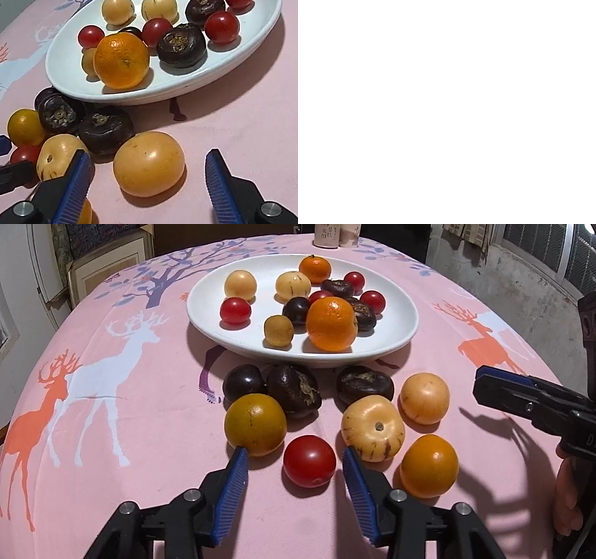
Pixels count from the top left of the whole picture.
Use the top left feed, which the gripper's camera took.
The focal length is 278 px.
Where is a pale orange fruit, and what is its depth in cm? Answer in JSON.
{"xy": [149, 170], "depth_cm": 15.1}
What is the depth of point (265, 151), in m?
0.157
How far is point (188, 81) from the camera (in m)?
0.181
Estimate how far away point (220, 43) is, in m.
0.231
